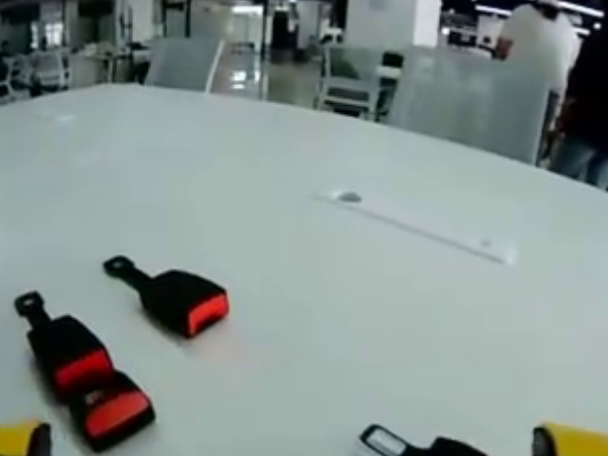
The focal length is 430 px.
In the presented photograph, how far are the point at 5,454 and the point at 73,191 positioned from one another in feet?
1.97

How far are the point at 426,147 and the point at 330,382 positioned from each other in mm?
815

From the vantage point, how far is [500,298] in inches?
16.70

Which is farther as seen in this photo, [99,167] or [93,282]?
[99,167]

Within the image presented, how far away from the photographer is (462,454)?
8.31 inches

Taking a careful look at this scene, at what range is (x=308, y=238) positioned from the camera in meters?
0.51

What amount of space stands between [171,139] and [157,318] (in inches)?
24.47

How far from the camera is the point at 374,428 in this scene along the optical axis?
0.26 meters

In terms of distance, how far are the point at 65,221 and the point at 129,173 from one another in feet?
0.65

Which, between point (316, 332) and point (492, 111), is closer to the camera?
point (316, 332)

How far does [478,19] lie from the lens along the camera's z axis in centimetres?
573.3

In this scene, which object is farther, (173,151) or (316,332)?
(173,151)

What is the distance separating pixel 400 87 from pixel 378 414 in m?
1.10

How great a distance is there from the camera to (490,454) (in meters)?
0.24

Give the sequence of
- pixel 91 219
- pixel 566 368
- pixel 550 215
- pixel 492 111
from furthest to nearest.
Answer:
pixel 492 111
pixel 550 215
pixel 91 219
pixel 566 368

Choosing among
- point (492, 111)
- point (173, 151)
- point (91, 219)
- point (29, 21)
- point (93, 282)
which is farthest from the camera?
point (29, 21)

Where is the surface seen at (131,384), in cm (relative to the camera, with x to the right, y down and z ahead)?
(-11.0, 10.1, 24.3)

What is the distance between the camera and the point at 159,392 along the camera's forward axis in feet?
0.89

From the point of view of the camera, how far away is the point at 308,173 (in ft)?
2.38

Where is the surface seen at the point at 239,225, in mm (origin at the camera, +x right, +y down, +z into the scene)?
(-80, -3, 524)

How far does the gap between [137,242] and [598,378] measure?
51.4 centimetres

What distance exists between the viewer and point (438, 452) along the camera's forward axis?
21.5cm

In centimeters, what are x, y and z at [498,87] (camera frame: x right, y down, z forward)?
(54.4, -39.0, 104.1)
